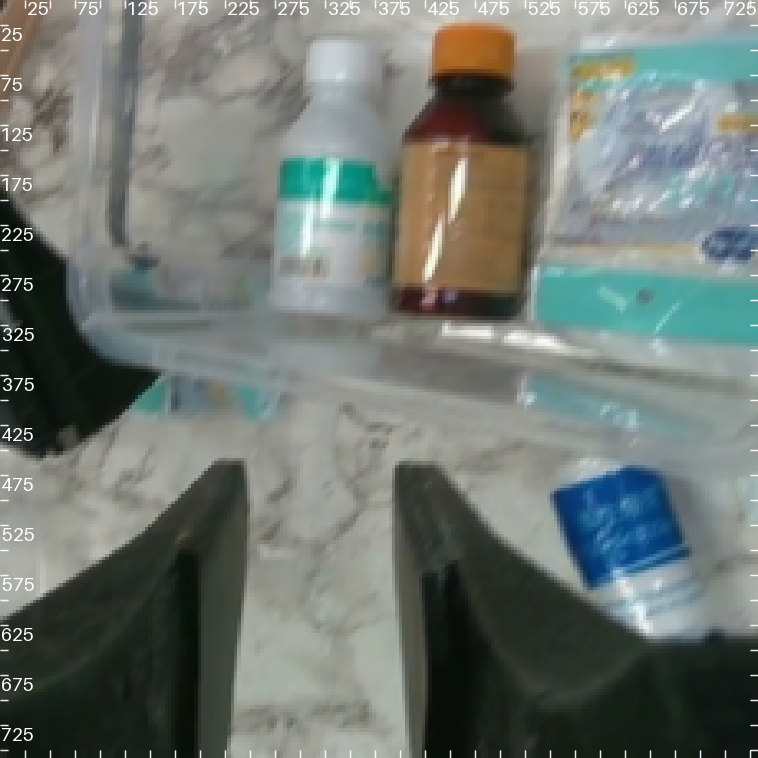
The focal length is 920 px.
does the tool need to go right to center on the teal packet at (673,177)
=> yep
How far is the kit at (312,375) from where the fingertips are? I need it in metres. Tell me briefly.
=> Approximately 0.102 m.
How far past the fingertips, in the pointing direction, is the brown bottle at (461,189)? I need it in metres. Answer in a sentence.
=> It's 0.156 m.
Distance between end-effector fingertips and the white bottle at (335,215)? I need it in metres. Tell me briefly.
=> 0.191 m.
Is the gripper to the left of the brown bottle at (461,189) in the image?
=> yep
